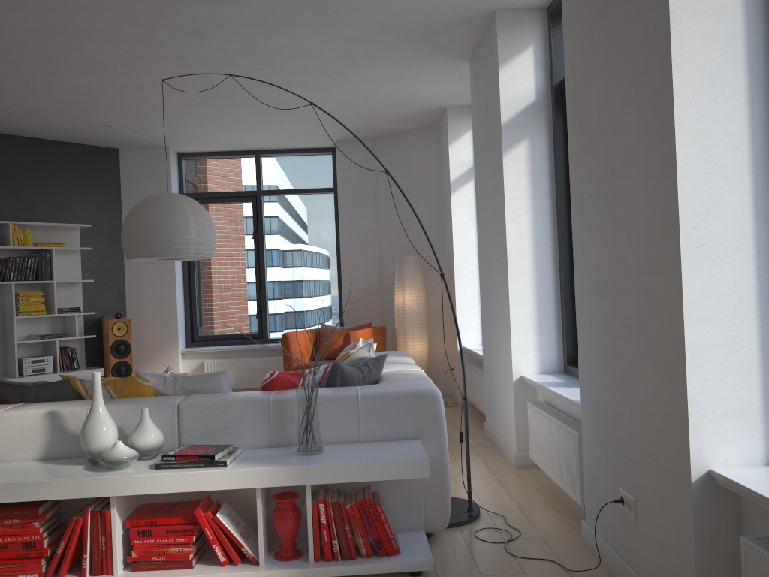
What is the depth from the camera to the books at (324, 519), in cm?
286.2
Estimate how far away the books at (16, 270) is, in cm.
676.7
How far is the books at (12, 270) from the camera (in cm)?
673.6
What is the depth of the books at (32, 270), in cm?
687.1
